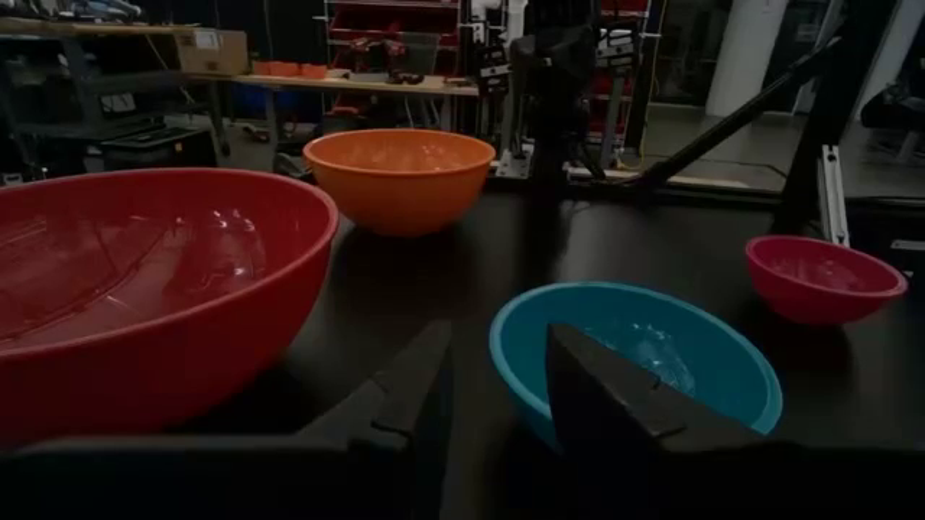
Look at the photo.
Query: If this image were displayed mirrored, would the part of the blue bowl at pixel 654,327 show up on the right or left half?
Result: left
Query: Should the operator aim the camera further left or right to push the blue bowl at pixel 654,327 out of the frame sooner?
Result: left
Query: Suppose a fan blew on the red bowl at pixel 165,260 from the side that faces the centre of the picture. Which way would it get pushed, right or left?
Result: left
